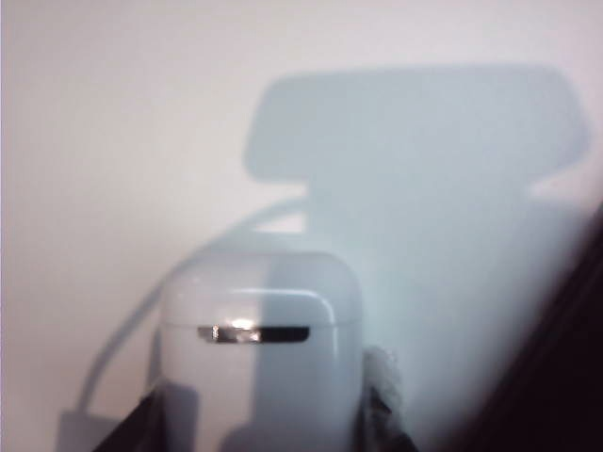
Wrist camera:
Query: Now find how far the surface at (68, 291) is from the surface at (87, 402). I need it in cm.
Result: 3.4 cm
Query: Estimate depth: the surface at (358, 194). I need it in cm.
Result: 11.2 cm
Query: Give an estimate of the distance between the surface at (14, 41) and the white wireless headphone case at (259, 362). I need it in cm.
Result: 14.3 cm
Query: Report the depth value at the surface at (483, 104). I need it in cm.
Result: 10.5 cm
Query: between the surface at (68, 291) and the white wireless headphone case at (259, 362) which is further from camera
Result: the surface at (68, 291)
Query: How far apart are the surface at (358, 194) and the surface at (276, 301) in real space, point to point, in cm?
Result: 3.9 cm
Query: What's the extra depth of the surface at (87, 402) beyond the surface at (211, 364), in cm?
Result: 4.4 cm
